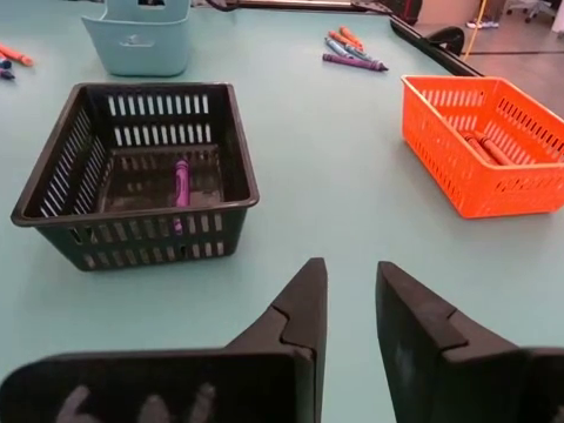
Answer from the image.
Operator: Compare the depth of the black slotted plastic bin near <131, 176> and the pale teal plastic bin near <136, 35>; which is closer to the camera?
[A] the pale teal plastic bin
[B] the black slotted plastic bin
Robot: [B]
